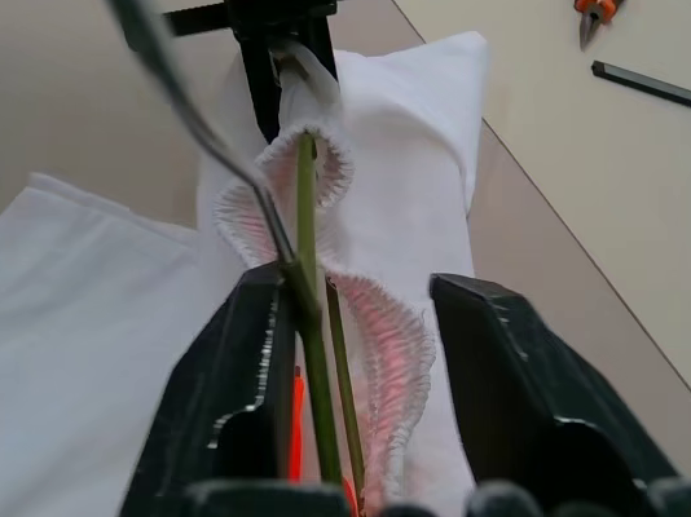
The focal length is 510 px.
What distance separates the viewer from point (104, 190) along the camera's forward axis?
10.31 inches

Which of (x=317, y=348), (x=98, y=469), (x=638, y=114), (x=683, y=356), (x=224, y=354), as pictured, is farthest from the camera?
(x=638, y=114)

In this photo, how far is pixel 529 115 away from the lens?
0.393 metres

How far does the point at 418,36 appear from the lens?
414mm

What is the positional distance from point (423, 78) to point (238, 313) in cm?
29.9

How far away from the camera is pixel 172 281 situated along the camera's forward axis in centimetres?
24.4

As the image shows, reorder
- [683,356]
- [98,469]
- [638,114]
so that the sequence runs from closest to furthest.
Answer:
[98,469], [683,356], [638,114]

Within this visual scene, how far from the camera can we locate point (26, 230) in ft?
0.792

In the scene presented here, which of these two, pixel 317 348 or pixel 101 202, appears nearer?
pixel 317 348

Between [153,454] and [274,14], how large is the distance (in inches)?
6.80

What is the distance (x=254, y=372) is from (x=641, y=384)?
287 millimetres

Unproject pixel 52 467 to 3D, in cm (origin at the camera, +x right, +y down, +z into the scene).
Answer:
(-11.2, 8.0, 19.5)

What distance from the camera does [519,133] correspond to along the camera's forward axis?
377 mm

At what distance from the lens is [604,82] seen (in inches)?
17.49

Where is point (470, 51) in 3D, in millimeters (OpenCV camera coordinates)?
(89, -150, 369)

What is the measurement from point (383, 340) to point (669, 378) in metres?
0.256

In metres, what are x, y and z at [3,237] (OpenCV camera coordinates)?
(-0.162, -0.010, 0.237)

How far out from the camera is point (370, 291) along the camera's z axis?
0.373ft

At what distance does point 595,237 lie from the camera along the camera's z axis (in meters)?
0.341

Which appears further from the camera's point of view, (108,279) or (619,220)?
(619,220)

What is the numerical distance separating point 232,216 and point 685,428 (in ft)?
0.910

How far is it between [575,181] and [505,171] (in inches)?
2.24

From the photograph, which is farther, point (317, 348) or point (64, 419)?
point (64, 419)
